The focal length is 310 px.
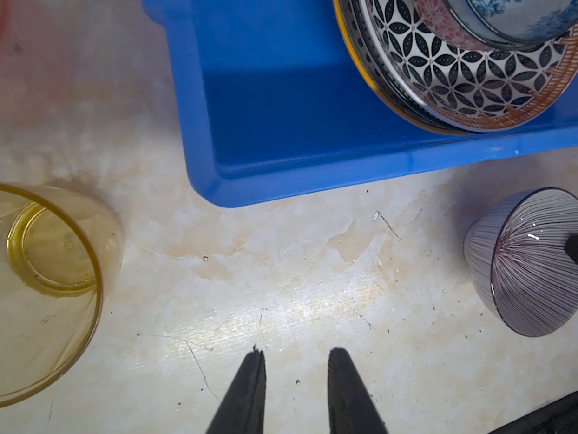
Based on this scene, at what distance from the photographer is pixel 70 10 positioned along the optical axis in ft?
0.621

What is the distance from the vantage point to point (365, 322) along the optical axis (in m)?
0.279

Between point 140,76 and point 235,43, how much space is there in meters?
0.067

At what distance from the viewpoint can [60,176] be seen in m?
0.201

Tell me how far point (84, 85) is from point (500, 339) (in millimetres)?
420

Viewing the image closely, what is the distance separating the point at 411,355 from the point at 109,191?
11.18 inches

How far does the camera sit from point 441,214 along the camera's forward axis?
0.936 feet

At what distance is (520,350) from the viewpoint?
1.102 ft

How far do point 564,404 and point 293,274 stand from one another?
0.361m

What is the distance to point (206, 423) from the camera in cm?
25.1

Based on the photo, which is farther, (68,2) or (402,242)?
(402,242)

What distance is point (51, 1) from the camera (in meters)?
0.186

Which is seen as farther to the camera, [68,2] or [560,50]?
[560,50]

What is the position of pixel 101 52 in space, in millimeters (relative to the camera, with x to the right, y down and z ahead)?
(-121, -99, 197)

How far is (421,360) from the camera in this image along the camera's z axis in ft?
0.987

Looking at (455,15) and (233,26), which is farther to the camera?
(233,26)

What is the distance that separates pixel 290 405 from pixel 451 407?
0.557 ft

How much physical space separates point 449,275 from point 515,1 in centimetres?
21.1

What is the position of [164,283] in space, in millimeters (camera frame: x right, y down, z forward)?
(-88, 44, 228)

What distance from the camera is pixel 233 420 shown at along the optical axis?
0.230 ft

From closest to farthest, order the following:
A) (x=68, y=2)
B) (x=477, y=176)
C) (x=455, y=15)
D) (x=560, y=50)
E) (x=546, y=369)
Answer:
(x=455, y=15) → (x=68, y=2) → (x=560, y=50) → (x=477, y=176) → (x=546, y=369)

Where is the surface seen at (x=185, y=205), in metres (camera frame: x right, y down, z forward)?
(-0.074, -0.009, 0.224)

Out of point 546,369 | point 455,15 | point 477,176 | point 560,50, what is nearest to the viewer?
point 455,15
